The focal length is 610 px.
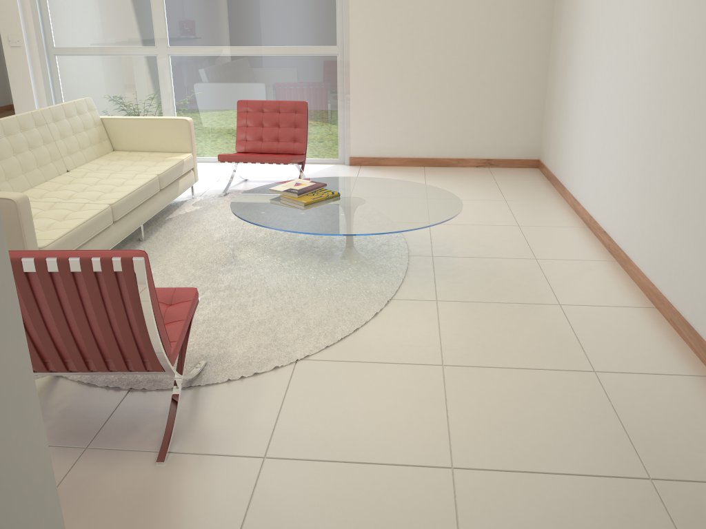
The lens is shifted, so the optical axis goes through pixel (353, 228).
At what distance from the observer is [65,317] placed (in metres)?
2.19

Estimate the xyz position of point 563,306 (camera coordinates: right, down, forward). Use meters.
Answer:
(1.20, 0.45, 3.46)

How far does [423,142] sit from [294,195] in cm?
292

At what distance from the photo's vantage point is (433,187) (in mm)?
4371

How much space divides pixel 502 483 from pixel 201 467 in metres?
1.09

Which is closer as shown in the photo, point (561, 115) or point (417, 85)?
point (561, 115)

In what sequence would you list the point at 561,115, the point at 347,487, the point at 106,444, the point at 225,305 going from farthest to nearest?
the point at 561,115 → the point at 225,305 → the point at 106,444 → the point at 347,487

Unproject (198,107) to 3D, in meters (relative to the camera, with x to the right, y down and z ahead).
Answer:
(-1.72, -1.35, 6.81)

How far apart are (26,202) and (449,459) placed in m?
2.37

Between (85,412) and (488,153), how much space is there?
5075mm

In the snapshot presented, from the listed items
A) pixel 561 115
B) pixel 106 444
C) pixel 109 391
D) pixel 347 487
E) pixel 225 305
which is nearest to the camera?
pixel 347 487

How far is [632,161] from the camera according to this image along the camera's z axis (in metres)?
3.89

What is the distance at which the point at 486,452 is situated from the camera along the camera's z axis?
2.31m

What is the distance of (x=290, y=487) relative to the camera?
2.15 metres

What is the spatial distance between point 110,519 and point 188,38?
5544 mm

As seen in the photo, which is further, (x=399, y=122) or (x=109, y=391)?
(x=399, y=122)

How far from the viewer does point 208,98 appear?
6.77 m

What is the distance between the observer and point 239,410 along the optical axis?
2.57 metres

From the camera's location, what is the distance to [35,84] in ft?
22.3

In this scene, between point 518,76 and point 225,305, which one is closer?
point 225,305

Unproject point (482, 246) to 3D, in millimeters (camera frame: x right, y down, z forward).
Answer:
(933, 128, 4384)

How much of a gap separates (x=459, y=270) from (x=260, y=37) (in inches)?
150

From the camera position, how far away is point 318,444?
7.74 ft
